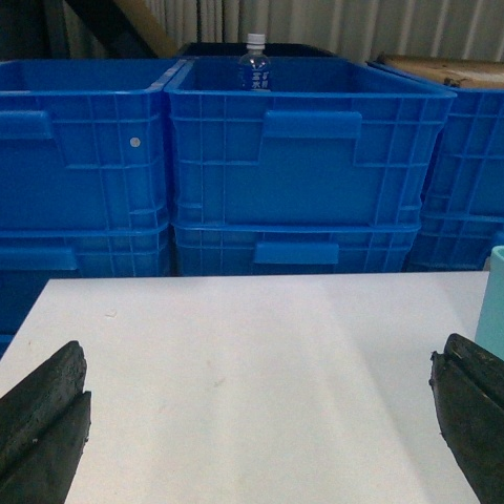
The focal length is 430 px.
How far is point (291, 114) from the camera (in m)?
0.44
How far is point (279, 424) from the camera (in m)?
0.34
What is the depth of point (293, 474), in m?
0.30
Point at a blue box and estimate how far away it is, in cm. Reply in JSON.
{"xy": [330, 149], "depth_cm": 47.7}
